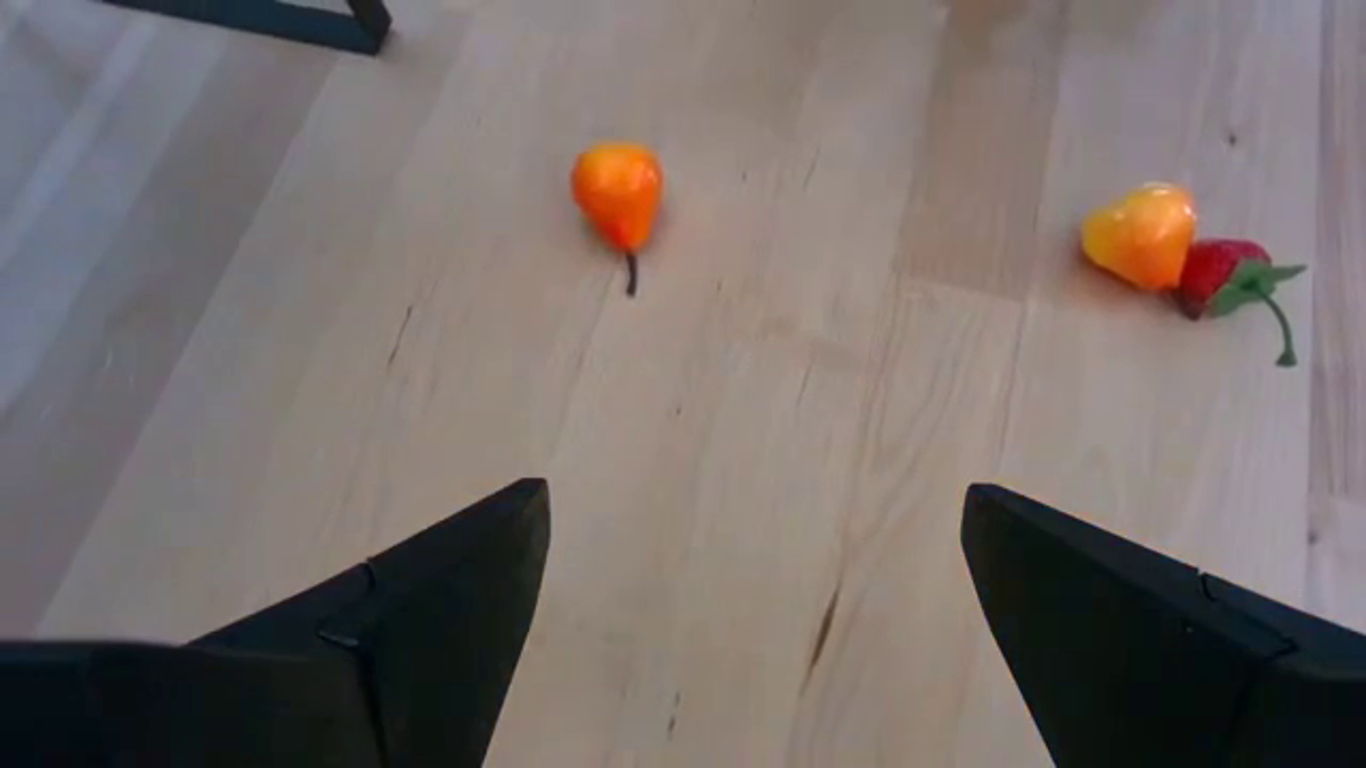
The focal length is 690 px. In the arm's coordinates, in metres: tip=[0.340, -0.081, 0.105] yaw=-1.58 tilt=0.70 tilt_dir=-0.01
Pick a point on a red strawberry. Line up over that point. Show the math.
Red strawberry: at (1230, 278)
Spot straight below the gripper: (723, 576)
Error right in the image ≈ 0.164 m
Error up in the image ≈ 0.089 m
Image right, in the arm's axes = (cos(yaw), sin(yaw)) = (cos(-1.58), sin(-1.58)) = (-0.009, -1.000)
Image up, in the arm's axes = (-sin(yaw), cos(yaw)) = (1.000, -0.009)
Move = error right · image right + error up · image up = 0.164 · (-0.009, -1.000) + 0.089 · (1.000, -0.009) = (0.088, -0.165) m
Goal = tip + move = (0.340, -0.081) + (0.088, -0.165) = (0.428, -0.246) m
Length of the move = √(0.088² + (-0.165)²) = 0.187 m
Lined up before the move (within 0.02 m)? 0.187 ≥ 0.02, so no
